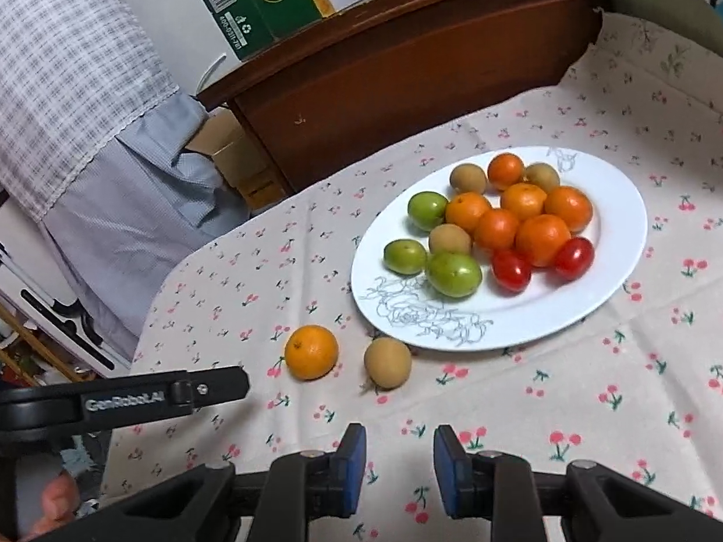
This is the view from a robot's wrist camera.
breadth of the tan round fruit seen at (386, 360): 1 inch
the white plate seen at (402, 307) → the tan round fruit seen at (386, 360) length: 2 inches
